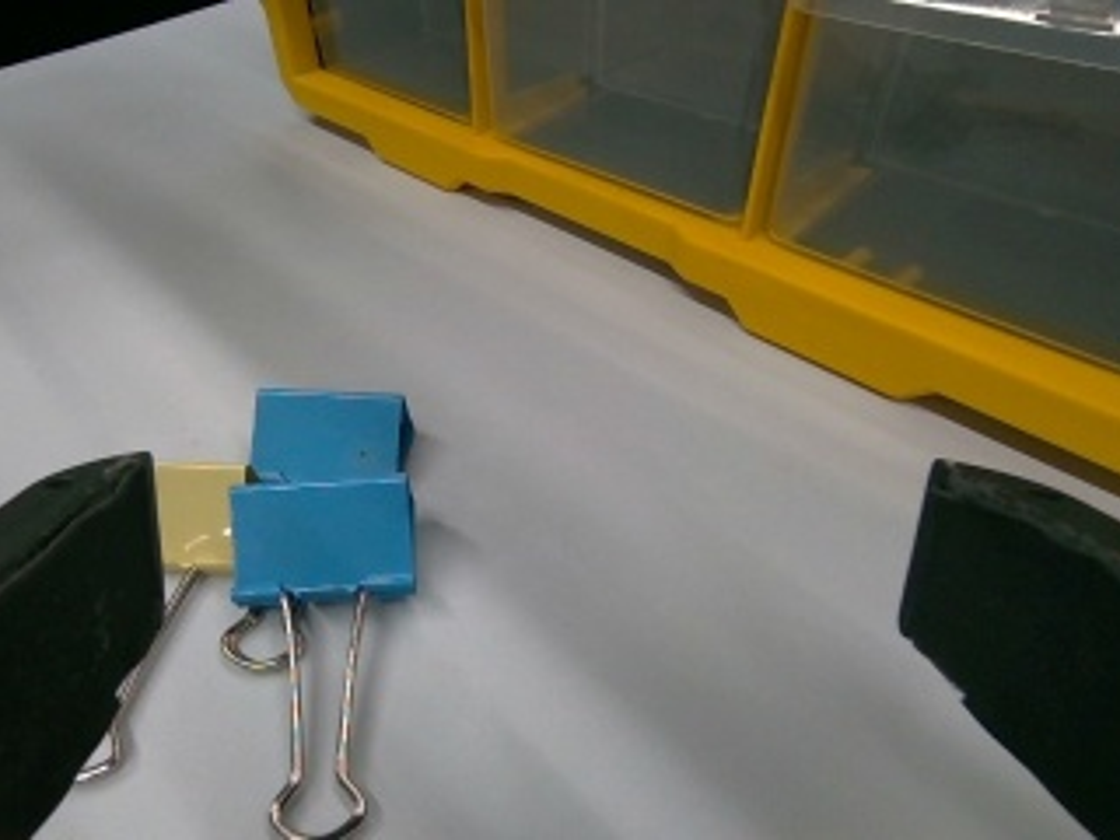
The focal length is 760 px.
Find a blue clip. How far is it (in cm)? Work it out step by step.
Location: (334, 435)
Opposite edges: (253, 435), (411, 435)
Size in the image = 411 - 253 = 158 px
Actual size: about 4.2 cm
Depth = focal length * actual size / size in the image = 760 * 4.2 / 158 = 20.2 cm
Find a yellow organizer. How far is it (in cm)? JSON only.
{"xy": [901, 166], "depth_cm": 18.9}
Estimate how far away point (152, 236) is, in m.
0.322
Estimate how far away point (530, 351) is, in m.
0.241
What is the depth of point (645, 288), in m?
0.258
